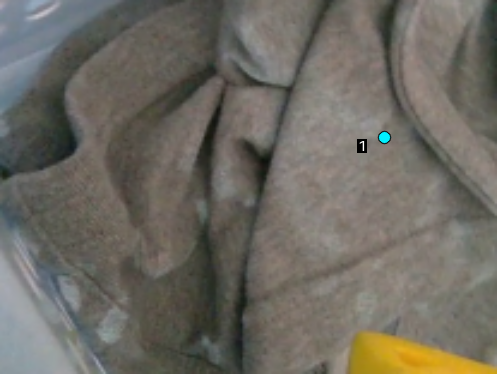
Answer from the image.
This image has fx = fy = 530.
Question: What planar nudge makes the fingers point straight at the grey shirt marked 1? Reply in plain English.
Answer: Just 41 mm to the right and 22 mm up.

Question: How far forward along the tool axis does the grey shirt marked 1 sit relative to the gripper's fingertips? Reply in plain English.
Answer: Roughly 48 mm.

